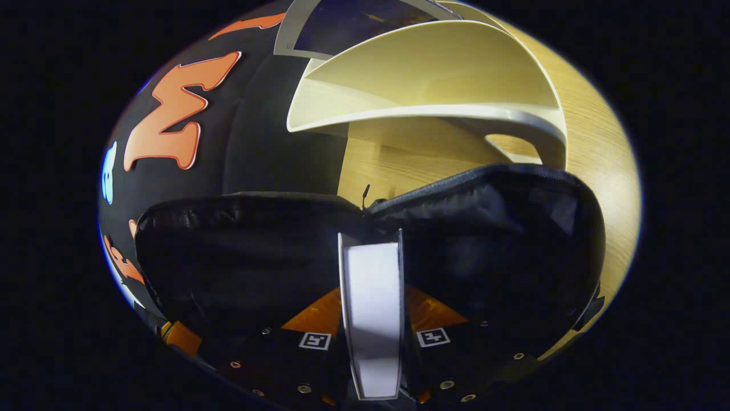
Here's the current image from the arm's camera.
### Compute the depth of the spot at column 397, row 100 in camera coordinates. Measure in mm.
about 222mm

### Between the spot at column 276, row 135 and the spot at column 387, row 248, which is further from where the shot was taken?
the spot at column 276, row 135

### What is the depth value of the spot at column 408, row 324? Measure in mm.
about 81mm

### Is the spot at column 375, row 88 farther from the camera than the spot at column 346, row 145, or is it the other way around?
the spot at column 346, row 145

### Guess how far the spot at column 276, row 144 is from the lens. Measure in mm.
about 357mm

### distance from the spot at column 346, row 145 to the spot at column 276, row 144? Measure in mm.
about 196mm

